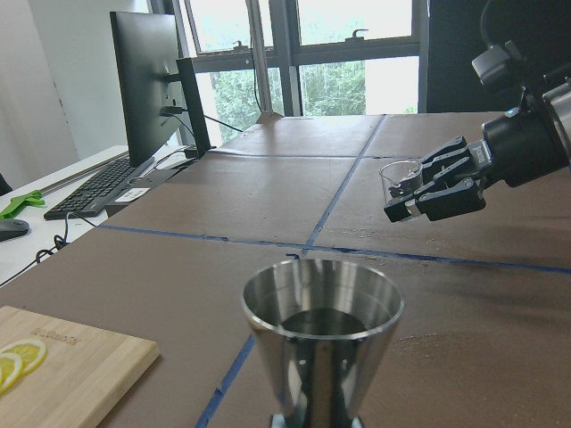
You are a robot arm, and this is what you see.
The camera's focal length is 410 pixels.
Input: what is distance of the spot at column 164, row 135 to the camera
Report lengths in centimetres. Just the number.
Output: 108.6
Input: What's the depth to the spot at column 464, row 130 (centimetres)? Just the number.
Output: 103.1
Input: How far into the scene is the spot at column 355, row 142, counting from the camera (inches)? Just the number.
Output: 41.1
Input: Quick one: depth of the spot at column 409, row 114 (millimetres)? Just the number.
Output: 1235
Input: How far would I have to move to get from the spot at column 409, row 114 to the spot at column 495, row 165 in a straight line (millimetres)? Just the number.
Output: 870
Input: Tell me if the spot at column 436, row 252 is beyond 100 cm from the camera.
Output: no
